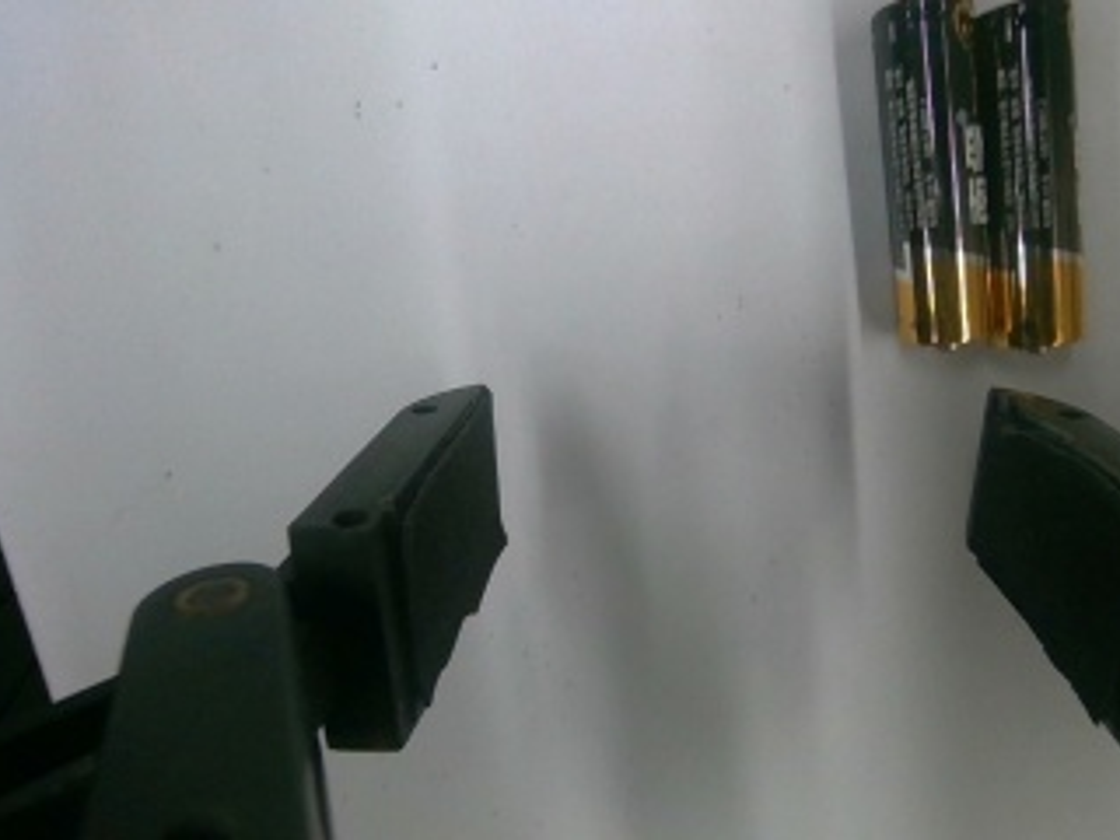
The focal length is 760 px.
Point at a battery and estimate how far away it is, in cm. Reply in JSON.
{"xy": [1037, 211], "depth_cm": 10.9}
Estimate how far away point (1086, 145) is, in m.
0.121
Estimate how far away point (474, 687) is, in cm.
13.2
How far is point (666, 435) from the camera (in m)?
0.125
